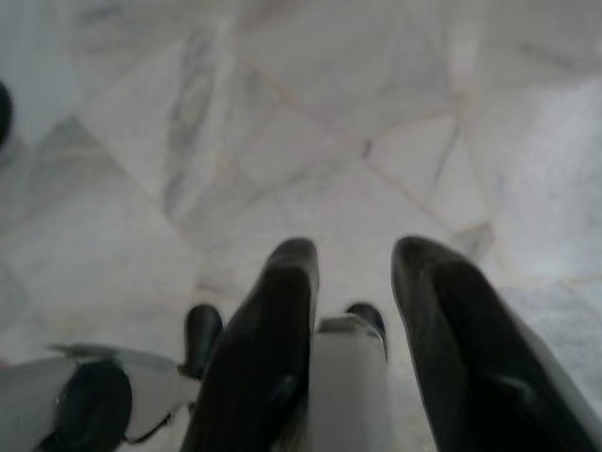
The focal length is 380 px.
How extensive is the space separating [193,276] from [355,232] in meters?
0.306

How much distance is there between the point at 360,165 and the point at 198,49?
41.6 cm

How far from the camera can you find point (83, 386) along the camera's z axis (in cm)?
33.1

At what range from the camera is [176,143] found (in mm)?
752

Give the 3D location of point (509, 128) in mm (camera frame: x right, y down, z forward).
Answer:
(347, -151, 624)

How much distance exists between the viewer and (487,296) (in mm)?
67

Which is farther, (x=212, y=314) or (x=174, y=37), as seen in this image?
(x=174, y=37)

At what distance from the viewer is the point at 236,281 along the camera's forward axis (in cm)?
68.6

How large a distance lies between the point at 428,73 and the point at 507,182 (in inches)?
8.90

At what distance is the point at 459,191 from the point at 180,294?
52.2 cm

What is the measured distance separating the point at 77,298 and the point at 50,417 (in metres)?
0.554

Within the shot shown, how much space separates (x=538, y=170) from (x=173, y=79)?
0.692 metres

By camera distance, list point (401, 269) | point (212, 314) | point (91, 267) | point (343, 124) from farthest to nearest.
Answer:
1. point (91, 267)
2. point (343, 124)
3. point (212, 314)
4. point (401, 269)

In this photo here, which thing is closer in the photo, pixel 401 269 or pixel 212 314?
pixel 401 269

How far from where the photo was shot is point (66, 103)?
2.809 ft

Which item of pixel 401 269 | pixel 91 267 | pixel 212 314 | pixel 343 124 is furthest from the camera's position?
pixel 91 267

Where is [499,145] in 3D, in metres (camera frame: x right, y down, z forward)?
(0.331, -0.123, 0.623)

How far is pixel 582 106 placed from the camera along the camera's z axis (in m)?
0.613

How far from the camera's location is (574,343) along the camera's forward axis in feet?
1.879

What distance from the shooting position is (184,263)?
714mm

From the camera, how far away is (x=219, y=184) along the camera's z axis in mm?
714

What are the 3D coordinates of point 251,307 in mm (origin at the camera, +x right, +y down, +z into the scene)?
(-8, 15, 67)
